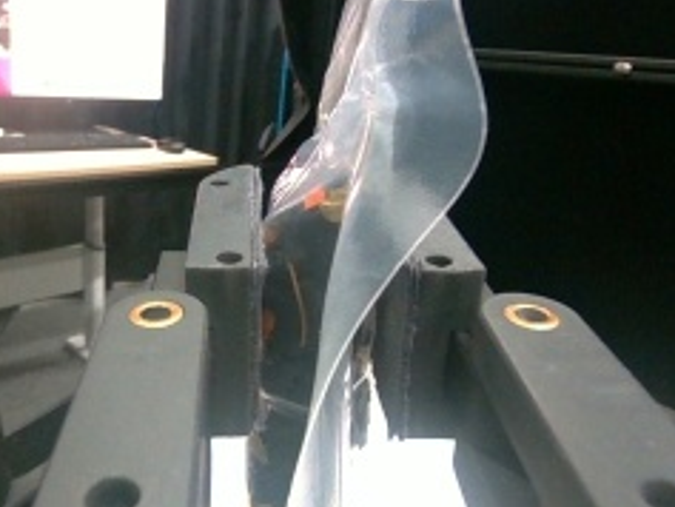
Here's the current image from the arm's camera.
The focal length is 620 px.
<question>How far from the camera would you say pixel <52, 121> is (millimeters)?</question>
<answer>1670 mm.</answer>
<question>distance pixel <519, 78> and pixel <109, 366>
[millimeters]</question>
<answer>1288 mm.</answer>
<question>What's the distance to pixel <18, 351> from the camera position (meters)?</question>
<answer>1.888 m.</answer>
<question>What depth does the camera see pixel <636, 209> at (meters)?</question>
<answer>1.137 m.</answer>
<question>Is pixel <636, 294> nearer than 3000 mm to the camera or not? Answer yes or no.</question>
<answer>Yes.</answer>
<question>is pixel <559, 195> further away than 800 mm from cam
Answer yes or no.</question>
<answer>Yes.</answer>
